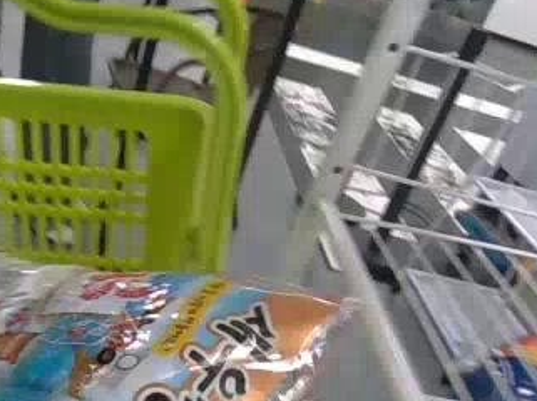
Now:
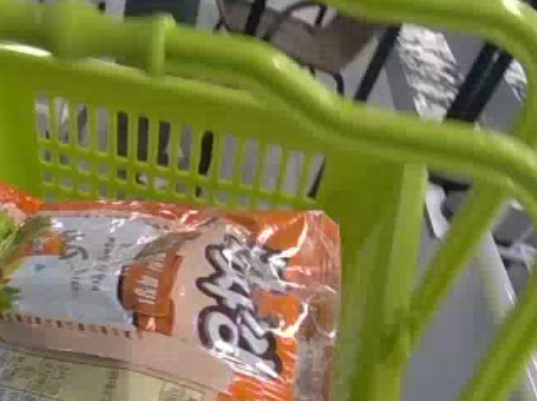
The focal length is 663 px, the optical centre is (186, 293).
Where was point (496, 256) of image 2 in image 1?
[337, 219]
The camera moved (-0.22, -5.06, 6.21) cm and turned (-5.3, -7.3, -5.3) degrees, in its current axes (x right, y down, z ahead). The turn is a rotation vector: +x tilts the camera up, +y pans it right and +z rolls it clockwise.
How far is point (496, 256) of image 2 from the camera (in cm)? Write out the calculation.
Match in image 1: (337, 219)
Lens distortion: small
With the camera's turn undone = (337, 219) rotated by (5.3, 7.3, 5.3) degrees = (441, 171)
Parallax in y = 171 - 256 = -85 px
Pixels from centre = 171 - 293 = -122 px
Depth = (focal length * move down - pixels from centre * move ahead) / parallax = (663 * (-5.06) - (-122) * 6.21) / (-85) = (-3354.78 - (-757.62)) / (-85) = -2597.16 / (-85) = 30.6 cm
